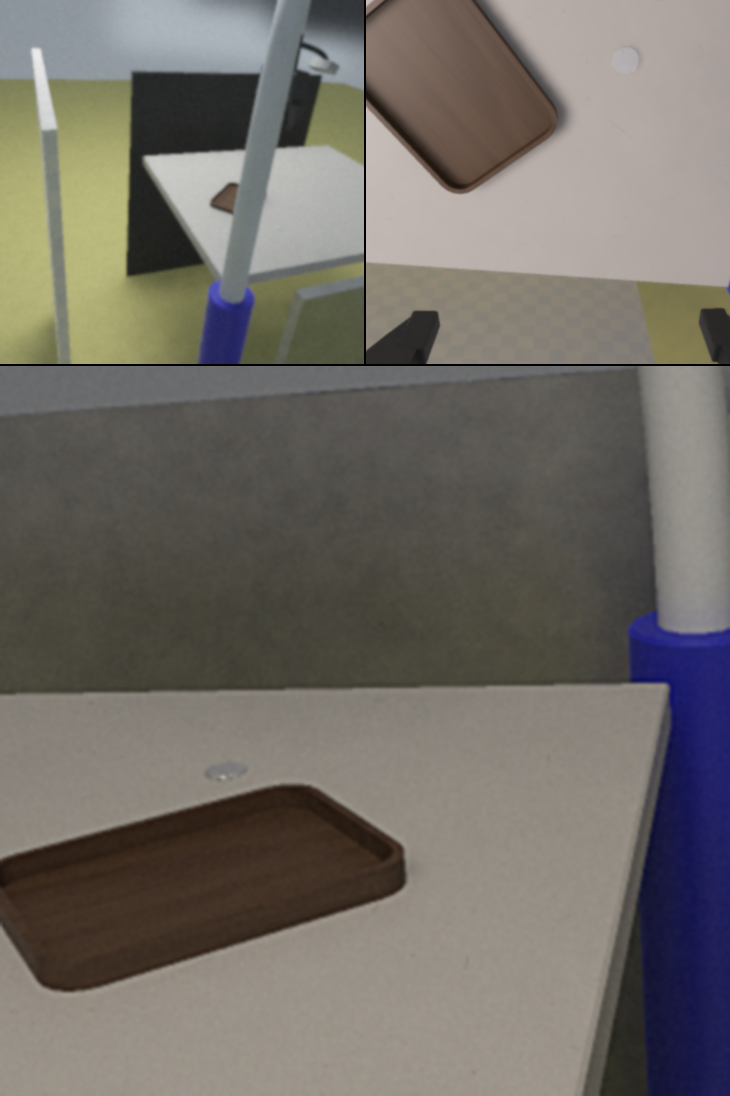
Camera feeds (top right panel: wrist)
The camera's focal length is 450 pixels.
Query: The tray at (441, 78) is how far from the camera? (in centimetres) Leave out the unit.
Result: 39.4
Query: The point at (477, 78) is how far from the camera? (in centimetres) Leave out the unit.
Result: 39.2
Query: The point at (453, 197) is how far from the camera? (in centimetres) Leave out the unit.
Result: 44.5
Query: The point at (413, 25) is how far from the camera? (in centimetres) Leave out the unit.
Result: 37.6
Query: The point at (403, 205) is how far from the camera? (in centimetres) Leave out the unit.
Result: 45.1
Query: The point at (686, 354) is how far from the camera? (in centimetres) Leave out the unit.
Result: 142.1
